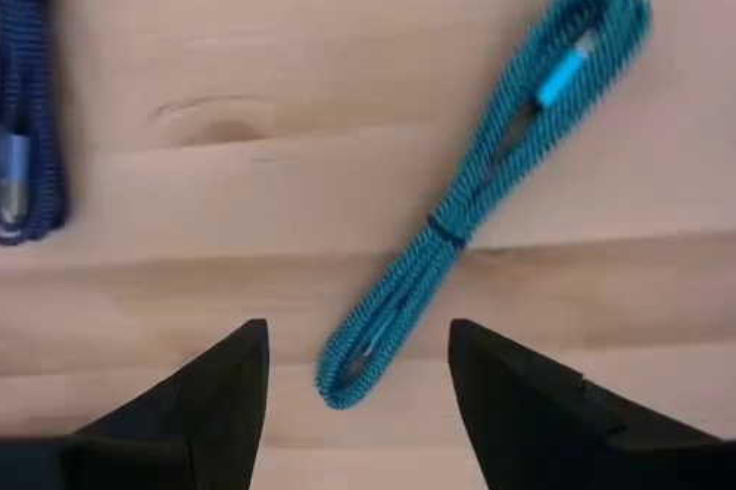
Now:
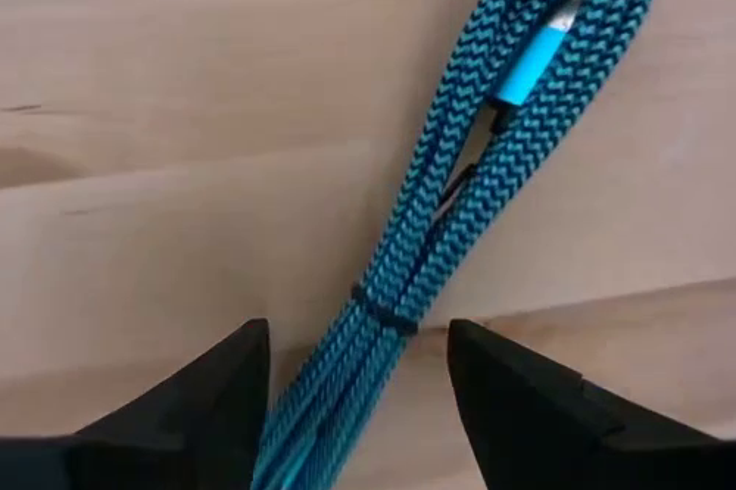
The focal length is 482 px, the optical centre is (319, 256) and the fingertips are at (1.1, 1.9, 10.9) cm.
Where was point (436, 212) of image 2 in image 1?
[484, 172]
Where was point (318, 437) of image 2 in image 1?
[397, 312]
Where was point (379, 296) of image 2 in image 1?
[443, 222]
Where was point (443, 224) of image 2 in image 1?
[489, 180]
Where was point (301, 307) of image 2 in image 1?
[395, 225]
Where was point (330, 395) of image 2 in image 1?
[408, 280]
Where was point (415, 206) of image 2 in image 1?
[472, 167]
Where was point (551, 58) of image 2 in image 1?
[573, 70]
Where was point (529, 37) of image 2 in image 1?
[559, 56]
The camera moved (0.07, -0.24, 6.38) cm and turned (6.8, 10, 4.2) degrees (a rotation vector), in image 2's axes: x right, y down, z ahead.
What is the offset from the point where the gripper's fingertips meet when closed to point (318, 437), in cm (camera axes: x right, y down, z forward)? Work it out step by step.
Match in image 1: (397, 312)
Lens distortion: small
Corrected for the turn = (397, 312) rotated by (-6.8, -10, -4.2) degrees = (319, 367)
Disparity in y = 367 - 437 = -70 px
Pixels from centre = 367 - 256 = 111 px
Depth = (focal length × move down - pixels from centre × move ahead) / disparity = (482 × (-0.24) - 111 × 6.38) / (-70) = (-115.68 - 708.18) / (-70) = -823.86 / (-70) = 11.8 cm
Right of the camera = (x - centre x) × depth / focal length = (318 - 319) × 11.8 / 482 = 0.0 cm
Down from the camera = (y - centre y) × depth / focal length = (437 - 256) × 11.8 / 482 = 4.4 cm
From the fingertips = (right, down, depth) - fingertips = (0.0, 4.4, 11.8) - (1.1, 1.9, 10.9) = (-1.1, 2.5, 0.9) cm
Between the fingers? no
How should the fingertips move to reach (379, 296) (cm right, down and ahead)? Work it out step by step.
Match in image 1: (443, 222)
Lens distortion: small, but the shift is too small to rely on once the turn is undone
Depth ≈ 9.9 cm
Right of the camera = (x - centre x) × depth / focal length = (379 - 319) × 9.9 / 482 = 1.2 cm
Down from the camera = (y - centre y) × depth / focal length = (296 - 256) × 9.9 / 482 = 0.8 cm
From the fingertips = (right, down, depth) - fingertips = (1.2, 0.8, 9.9) - (1.1, 1.9, 10.9) = (0.1, -1.1, -1.0) cm
Between the fingers? maybe
